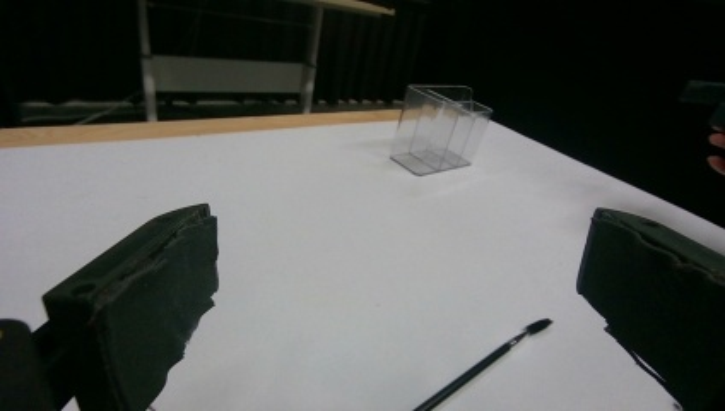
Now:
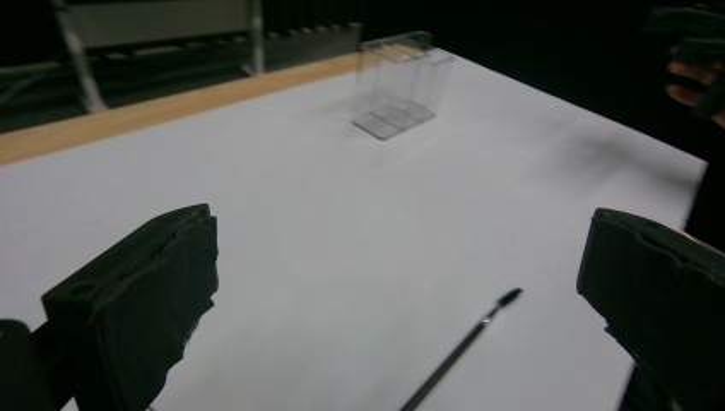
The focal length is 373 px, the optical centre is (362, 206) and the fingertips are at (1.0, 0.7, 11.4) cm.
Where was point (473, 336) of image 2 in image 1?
[497, 355]
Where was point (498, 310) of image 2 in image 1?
[525, 337]
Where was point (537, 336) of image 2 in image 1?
[566, 367]
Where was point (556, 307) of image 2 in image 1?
[587, 343]
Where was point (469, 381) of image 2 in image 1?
[490, 397]
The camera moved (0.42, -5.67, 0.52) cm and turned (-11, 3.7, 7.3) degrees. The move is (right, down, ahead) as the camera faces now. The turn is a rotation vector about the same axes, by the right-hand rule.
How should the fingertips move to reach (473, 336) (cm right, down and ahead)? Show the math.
Same point in image 1: (497, 355)
Lens distortion: small
Corrected for the turn = (497, 355) rotated by (11, -3.7, -7.3) degrees = (476, 260)
Parallax in y = 260 − 336 = -76 px
Pixels from centre = 260 − 206 = 54 px
Depth = (focal length × move down − pixels from centre × move ahead) / parallax = (373 × (-5.67) − 54 × 0.52) / (-76) = (-2114.91 − 28.08) / (-76) = -2142.99 / (-76) = 28.2 cm
Right of the camera = (x − centre x) × depth / focal length = (473 − 362) × 28.2 / 373 = 8.4 cm
Down from the camera = (y − centre y) × depth / focal length = (336 − 206) × 28.2 / 373 = 9.8 cm
From the fingertips = (right, down, depth) − fingertips = (8.4, 9.8, 28.2) − (1.0, 0.7, 11.4) = (7.4, 9.1, 16.8) cm
Would closing now pinch that exact spot? no
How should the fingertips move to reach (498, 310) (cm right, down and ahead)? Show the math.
Same point in image 1: (525, 337)
Lens distortion: small
Corrected for the turn = (525, 337) rotated by (11, -3.7, -7.3) degrees = (501, 240)
Parallax in y = 240 − 310 = -70 px
Pixels from centre = 240 − 206 = 34 px
Depth = (focal length × move down − pixels from centre × move ahead) / parallax = (373 × (-5.67) − 34 × 0.52) / (-70) = (-2114.91 − 17.68) / (-70) = -2132.59 / (-70) = 30.5 cm
Right of the camera = (x − centre x) × depth / focal length = (498 − 362) × 30.5 / 373 = 11.1 cm
Down from the camera = (y − centre y) × depth / focal length = (310 − 206) × 30.5 / 373 = 8.5 cm
From the fingertips = (right, down, depth) − fingertips = (11.1, 8.5, 30.5) − (1.0, 0.7, 11.4) = (10.1, 7.8, 19.1) cm
Would closing now pinch that exact spot? no
